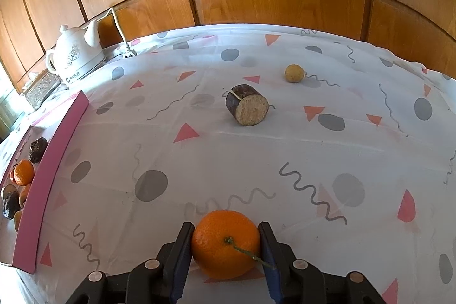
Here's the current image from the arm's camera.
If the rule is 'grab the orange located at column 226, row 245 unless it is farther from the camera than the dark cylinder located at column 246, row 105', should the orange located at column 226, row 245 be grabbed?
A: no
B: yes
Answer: B: yes
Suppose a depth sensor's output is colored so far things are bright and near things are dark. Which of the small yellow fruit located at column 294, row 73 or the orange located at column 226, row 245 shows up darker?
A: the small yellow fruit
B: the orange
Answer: B: the orange
